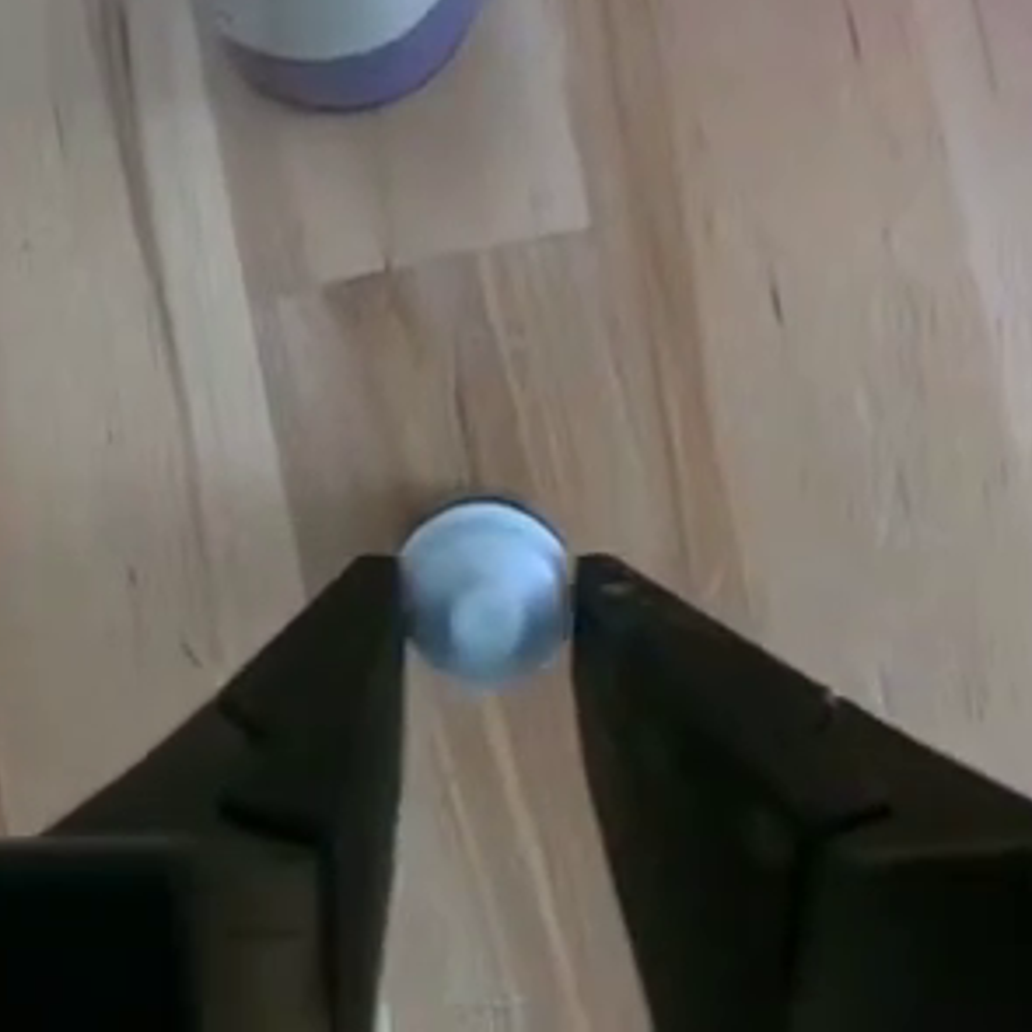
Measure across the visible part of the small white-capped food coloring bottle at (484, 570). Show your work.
Physical size ≈ 1.7 cm
Edge pixels: (473, 503), (503, 682)
Size in pixels = √((503 − 473)² + (682 − 503)²) = 181 px
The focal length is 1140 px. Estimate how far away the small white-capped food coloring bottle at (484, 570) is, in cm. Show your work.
Depth = focal length × physical size / size in pixels = 1140 × 1.7 / 181 = 10.7 cm
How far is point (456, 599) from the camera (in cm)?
10.2
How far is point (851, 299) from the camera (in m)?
0.141
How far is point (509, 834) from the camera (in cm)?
14.1
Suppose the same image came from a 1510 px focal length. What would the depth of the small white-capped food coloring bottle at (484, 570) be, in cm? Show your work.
Depth = focal length × physical size / size in pixels = 1510 × 1.7 / 181 = 14.2 cm
